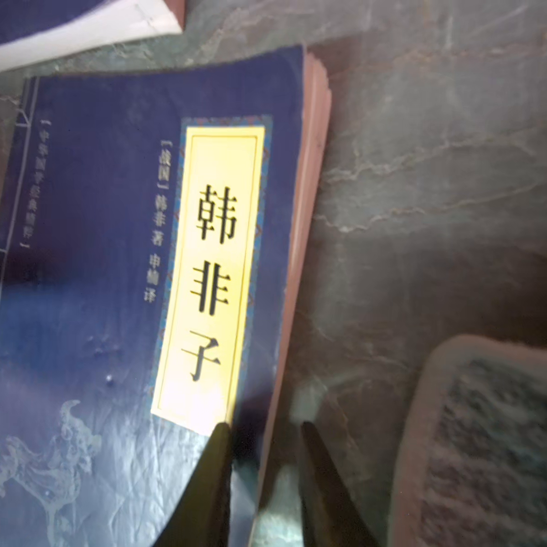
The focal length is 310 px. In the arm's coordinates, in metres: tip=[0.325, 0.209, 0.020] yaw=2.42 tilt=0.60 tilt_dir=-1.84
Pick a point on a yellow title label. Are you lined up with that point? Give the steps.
Yellow title label: pixel (202, 346)
Spot straight below the gripper: (266, 444)
Gap right in the image ≈ -0.021 m
Gap up in the image ≈ 0.027 m
Image right, in the arm's axes = (cos(yaw), sin(yaw)) = (cos(2.42), sin(2.42)) = (-0.751, 0.661)
Image up, in the arm's axes = (-sin(yaw), cos(yaw)) = (-0.661, -0.751)
Move = gap right · image right + gap up · image up = -0.021 · (-0.751, 0.661) + 0.027 · (-0.661, -0.751) = (-0.002, -0.034) m
Goal = tip + move = (0.325, 0.209) + (-0.002, -0.034) = (0.323, 0.175) m
Length of the move = √((-0.002)² + (-0.034)²) = 0.034 m
Lined up (within 0.02 m)? 0.034 ≥ 0.02, so no
